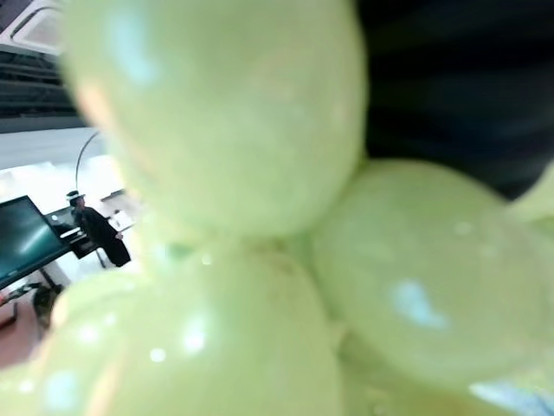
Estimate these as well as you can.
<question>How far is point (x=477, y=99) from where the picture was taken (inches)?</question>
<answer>That's 1.6 in.</answer>
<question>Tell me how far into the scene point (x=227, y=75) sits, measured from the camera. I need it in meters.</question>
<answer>0.046 m, roughly.</answer>
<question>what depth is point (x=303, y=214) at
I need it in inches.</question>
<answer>Looks like 2.1 in.</answer>
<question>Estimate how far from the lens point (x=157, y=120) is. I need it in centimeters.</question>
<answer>Point (x=157, y=120) sits about 4.9 cm away.</answer>
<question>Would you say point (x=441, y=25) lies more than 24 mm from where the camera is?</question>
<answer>Yes.</answer>
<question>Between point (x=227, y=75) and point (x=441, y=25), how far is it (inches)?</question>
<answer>Just about 1.3 in.</answer>
